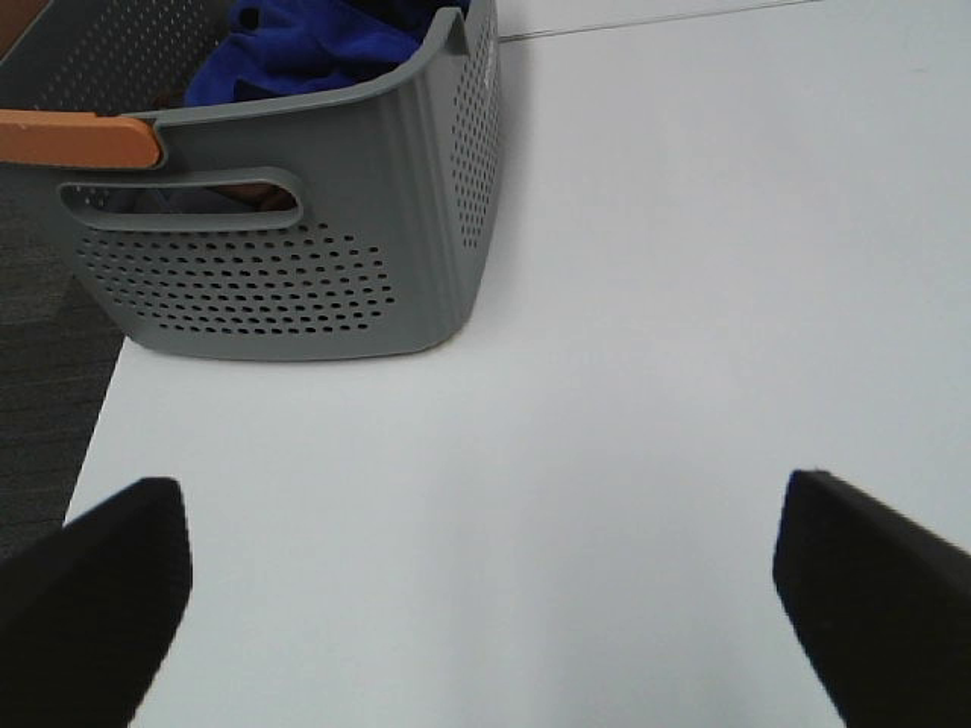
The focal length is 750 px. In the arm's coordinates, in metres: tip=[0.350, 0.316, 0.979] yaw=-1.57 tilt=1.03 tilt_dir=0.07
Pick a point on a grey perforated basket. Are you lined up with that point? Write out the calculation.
Grey perforated basket: at (305, 258)
Spot straight below the gripper: below the image
Error right in the image ≈ -0.106 m
Error up in the image ≈ 0.218 m
Image right, in the arm's axes = (cos(yaw), sin(yaw)) = (cos(-1.57), sin(-1.57)) = (0.001, -1.000)
Image up, in the arm's axes = (-sin(yaw), cos(yaw)) = (1.000, 0.001)
Move = error right · image right + error up · image up = -0.106 · (0.001, -1.000) + 0.218 · (1.000, 0.001) = (0.218, 0.106) m
Target = tip + move = (0.350, 0.316) + (0.218, 0.106) = (0.568, 0.422) m
Length of the move = √(0.218² + 0.106²) = 0.242 m
Lined up (within 0.02 m)? 0.242 ≥ 0.02, so no
